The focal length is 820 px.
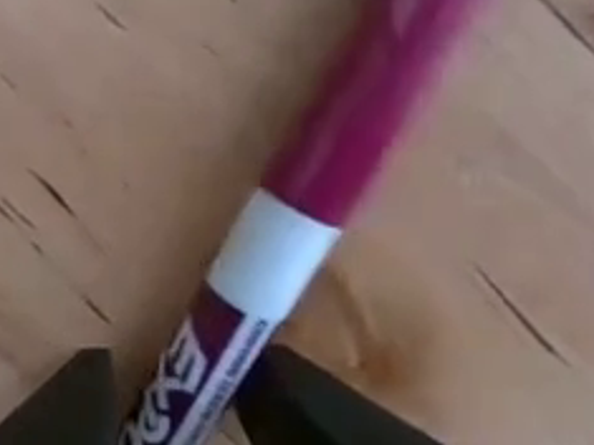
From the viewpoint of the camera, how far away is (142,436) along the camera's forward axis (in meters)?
0.096

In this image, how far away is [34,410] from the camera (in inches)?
3.09

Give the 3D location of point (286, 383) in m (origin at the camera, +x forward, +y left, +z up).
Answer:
(0.093, 0.001, -0.018)

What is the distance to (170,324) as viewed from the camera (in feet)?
0.339

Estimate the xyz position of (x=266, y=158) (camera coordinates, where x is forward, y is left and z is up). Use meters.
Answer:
(0.100, 0.004, 0.008)

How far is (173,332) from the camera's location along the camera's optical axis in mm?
102

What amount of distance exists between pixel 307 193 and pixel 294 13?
21 millimetres

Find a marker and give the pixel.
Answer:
(352, 84)

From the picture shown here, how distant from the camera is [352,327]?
0.106 metres

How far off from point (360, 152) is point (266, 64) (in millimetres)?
16

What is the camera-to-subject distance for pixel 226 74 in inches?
3.81

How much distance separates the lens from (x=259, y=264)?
94 millimetres

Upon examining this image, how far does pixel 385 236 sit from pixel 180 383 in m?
0.031

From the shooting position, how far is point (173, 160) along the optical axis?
98 millimetres
